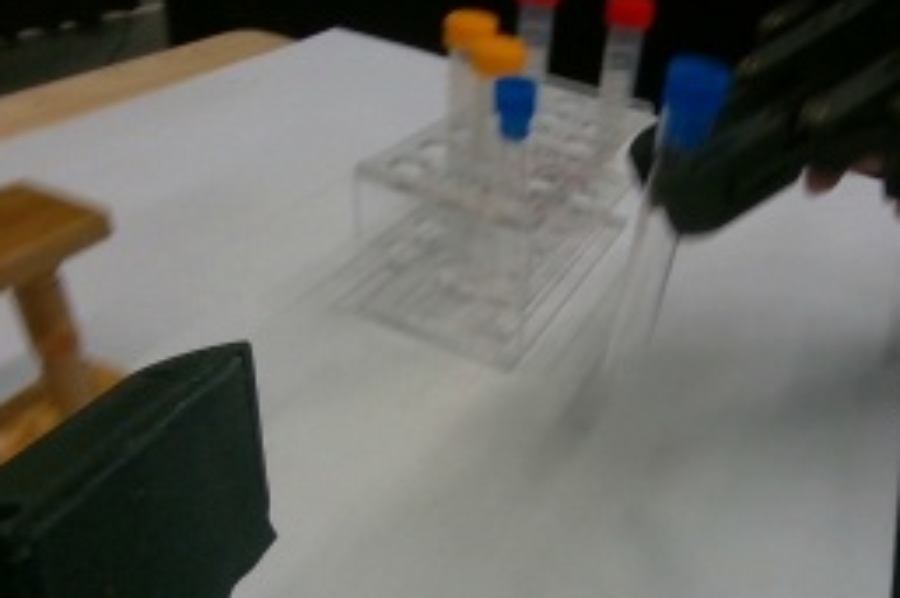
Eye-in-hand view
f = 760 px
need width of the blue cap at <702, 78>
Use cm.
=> 1.5 centimeters
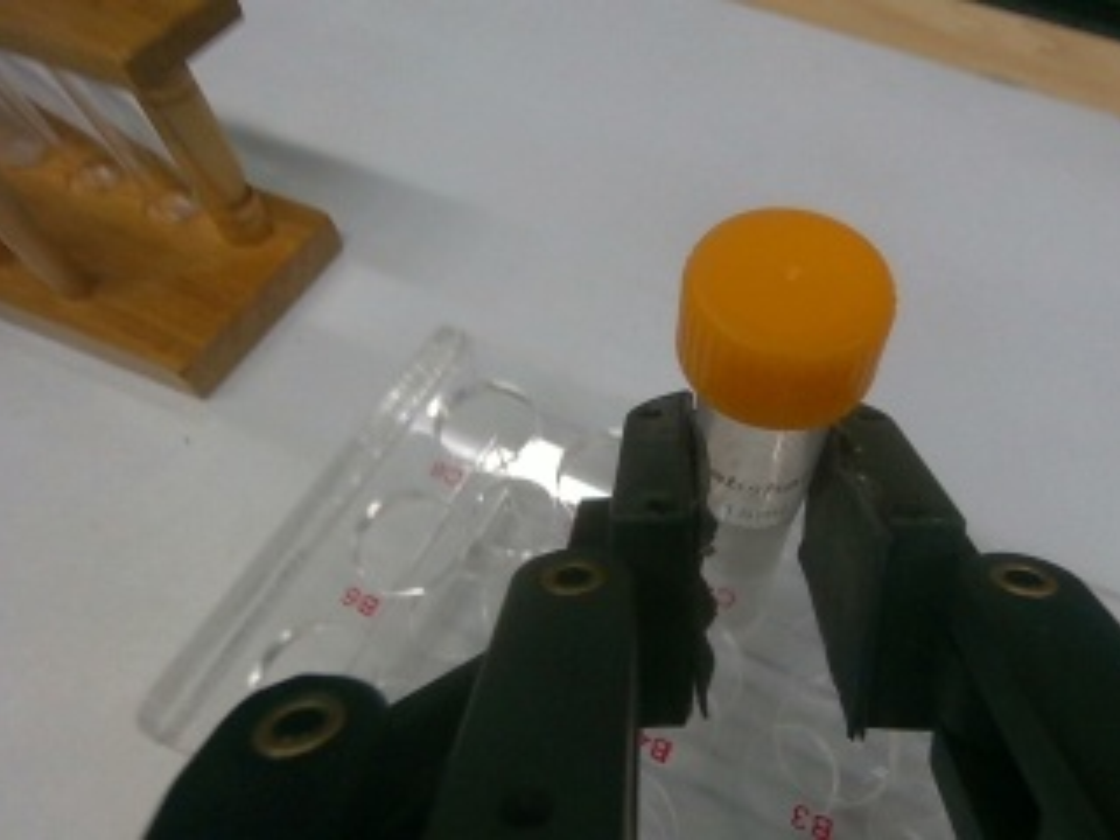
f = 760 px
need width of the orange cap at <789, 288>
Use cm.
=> 1.9 centimeters
